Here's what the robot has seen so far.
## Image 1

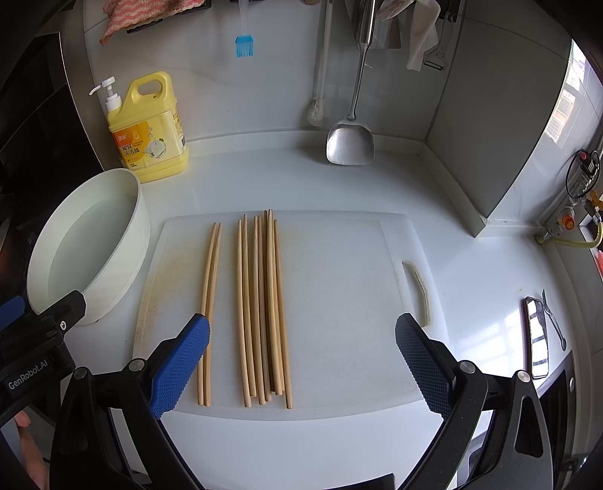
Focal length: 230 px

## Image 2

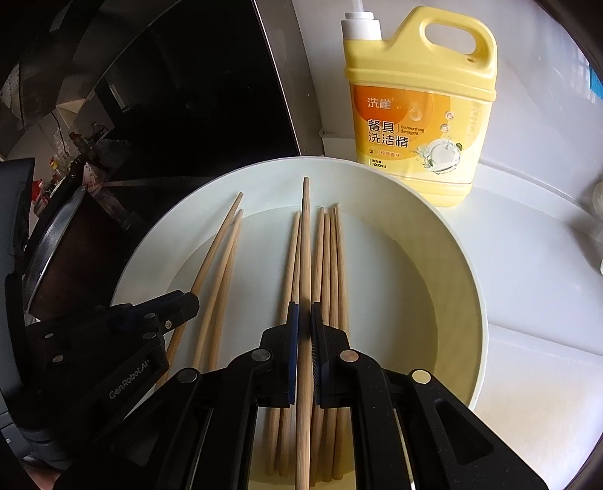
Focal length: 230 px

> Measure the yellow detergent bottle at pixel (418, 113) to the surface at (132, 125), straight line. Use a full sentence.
Measured in 3D, the distance from the yellow detergent bottle at pixel (418, 113) to the surface at (132, 125) is 46.0 cm.
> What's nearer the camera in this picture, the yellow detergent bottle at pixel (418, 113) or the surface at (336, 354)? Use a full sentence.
Depth-wise, of the yellow detergent bottle at pixel (418, 113) and the surface at (336, 354), the nearer is the surface at (336, 354).
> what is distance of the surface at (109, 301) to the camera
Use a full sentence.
From where the picture was taken, the surface at (109, 301) is about 19.2 cm away.
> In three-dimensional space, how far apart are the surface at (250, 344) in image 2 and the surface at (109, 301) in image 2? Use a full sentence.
Going straight from the surface at (250, 344) in image 2 to the surface at (109, 301) in image 2 covers 18.1 cm.
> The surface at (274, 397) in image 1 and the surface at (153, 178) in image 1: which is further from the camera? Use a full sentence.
Ranking the surface at (274, 397) in image 1 and the surface at (153, 178) in image 1 by depth, the farther comes out as the surface at (153, 178) in image 1.
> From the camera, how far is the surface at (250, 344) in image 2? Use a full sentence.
Measured from the camera, the surface at (250, 344) in image 2 is 17.4 cm away.
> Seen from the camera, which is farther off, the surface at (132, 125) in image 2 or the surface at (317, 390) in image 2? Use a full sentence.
Comparing the surface at (132, 125) in image 2 with the surface at (317, 390) in image 2, the object at greater depth is the surface at (132, 125) in image 2.
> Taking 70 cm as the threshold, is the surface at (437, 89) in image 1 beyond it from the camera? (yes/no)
no
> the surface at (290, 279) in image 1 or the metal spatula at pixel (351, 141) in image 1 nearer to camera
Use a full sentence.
In the comparison between the surface at (290, 279) in image 1 and the metal spatula at pixel (351, 141) in image 1, the closer to the camera is the surface at (290, 279) in image 1.
